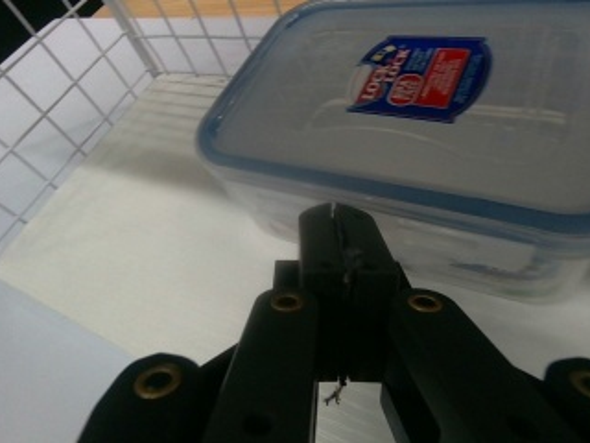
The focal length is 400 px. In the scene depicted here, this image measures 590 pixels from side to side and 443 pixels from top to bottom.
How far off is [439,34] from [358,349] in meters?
0.094

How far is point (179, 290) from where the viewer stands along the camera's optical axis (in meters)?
0.162

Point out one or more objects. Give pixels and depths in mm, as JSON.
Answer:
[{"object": "plastic container", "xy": [445, 119], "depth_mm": 100}]

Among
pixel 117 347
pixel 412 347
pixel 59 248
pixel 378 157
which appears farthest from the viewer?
pixel 59 248

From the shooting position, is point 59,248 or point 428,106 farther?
point 59,248

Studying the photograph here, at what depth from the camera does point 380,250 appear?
81 mm

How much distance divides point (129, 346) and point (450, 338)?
0.132m

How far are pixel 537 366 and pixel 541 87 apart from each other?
74mm

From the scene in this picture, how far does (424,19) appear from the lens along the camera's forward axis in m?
0.125

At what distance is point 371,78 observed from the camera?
11.7cm

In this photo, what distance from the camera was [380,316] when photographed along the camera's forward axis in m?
0.079

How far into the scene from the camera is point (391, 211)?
94 mm

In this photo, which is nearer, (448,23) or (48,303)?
(448,23)

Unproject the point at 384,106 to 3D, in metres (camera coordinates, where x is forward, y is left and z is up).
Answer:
(0.109, -0.024, 0.031)

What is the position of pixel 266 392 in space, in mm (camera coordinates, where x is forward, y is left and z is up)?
(52, 4, -22)

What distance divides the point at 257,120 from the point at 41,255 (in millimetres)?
147

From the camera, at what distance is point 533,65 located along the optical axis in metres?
0.100

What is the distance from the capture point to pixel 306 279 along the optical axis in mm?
77
